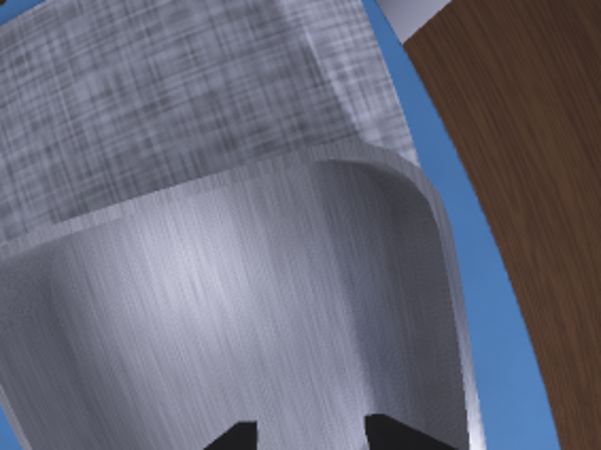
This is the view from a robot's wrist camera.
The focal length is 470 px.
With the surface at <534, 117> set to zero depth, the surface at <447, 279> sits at -72.0 cm.
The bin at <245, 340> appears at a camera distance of 25.5 cm.
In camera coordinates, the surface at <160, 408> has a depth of 25.7 cm.
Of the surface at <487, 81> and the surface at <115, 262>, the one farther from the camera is the surface at <487, 81>.
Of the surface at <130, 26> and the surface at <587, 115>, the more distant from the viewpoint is the surface at <587, 115>.
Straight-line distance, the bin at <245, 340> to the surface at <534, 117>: 88.5 cm.
